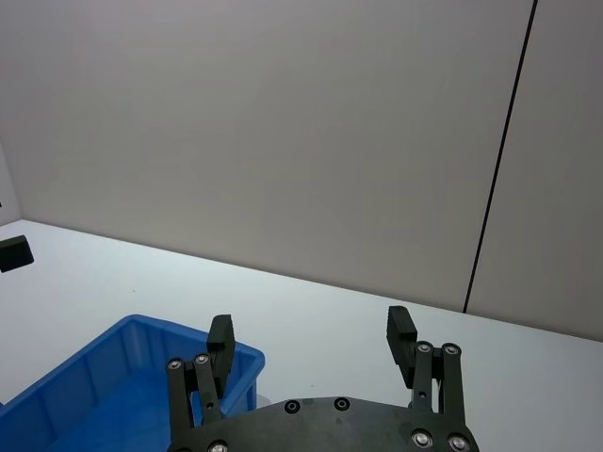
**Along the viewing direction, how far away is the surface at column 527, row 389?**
0.432 m

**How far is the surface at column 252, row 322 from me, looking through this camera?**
0.536 m

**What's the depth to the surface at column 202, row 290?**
0.609 m

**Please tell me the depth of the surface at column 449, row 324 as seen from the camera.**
0.537 m

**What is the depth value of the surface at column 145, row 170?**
0.697 m

